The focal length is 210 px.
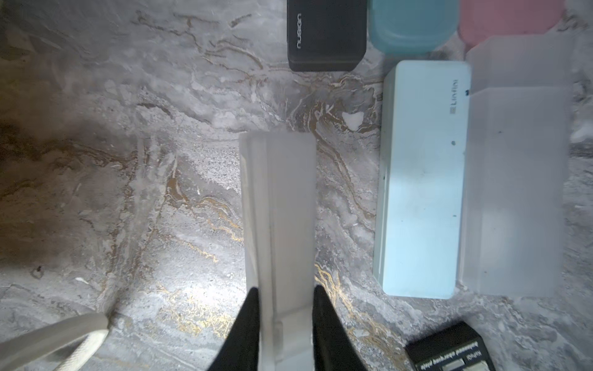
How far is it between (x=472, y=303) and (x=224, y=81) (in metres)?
0.330

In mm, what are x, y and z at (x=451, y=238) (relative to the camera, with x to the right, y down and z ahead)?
(145, 46, 184)

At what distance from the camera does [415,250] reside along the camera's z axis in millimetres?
185

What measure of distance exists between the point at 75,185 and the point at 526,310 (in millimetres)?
482

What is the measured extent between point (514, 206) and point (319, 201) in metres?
0.195

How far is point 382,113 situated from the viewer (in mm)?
202

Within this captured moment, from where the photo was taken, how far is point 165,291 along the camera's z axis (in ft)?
0.720

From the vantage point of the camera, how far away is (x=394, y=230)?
18.5cm

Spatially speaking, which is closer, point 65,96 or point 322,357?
point 322,357

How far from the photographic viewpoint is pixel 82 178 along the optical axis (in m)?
0.217

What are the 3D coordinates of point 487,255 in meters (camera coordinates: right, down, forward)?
(0.198, 0.067, 0.206)

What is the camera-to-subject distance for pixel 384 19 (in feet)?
0.627

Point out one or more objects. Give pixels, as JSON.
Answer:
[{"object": "pencil case", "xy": [279, 199]}]

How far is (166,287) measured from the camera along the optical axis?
219 mm

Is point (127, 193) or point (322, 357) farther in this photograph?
point (127, 193)

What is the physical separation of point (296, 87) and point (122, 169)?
0.642 ft

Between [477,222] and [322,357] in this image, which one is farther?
[477,222]

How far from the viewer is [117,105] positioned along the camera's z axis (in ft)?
0.700
